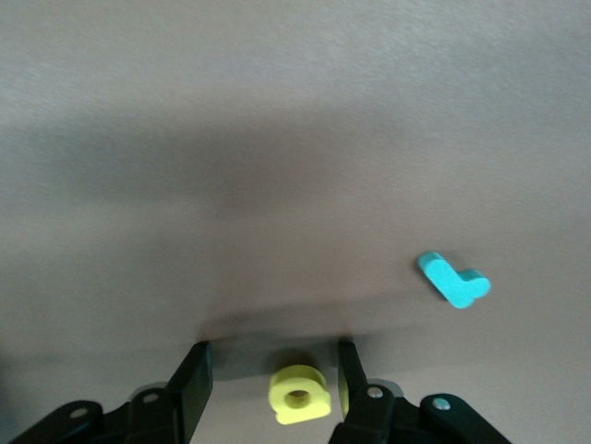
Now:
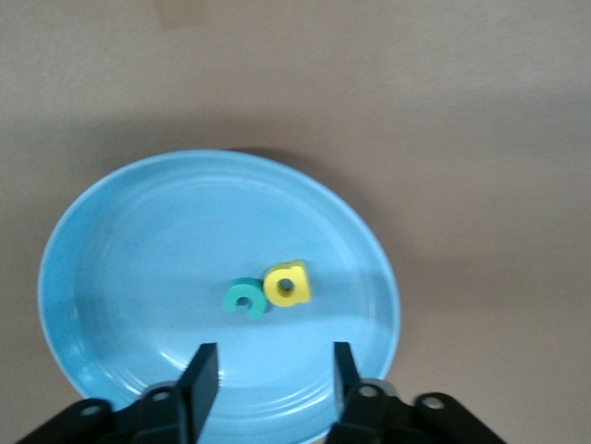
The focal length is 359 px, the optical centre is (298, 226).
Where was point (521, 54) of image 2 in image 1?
out of view
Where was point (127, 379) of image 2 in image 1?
out of view
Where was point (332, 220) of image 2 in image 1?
out of view
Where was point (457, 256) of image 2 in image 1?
[25, 300]
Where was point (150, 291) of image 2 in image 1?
out of view
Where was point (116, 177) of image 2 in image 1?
out of view
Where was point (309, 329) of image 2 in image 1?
out of view
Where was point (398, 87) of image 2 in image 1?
out of view
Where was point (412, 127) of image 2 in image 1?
out of view
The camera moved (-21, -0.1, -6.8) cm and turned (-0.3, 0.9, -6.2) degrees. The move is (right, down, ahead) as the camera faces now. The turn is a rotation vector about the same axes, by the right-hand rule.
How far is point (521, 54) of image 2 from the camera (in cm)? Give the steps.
In image 1: out of view, so can't triangulate
Estimated depth ≈ 17.4 cm
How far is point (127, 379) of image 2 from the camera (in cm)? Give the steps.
In image 1: out of view, so can't triangulate
Estimated depth ≈ 22.7 cm
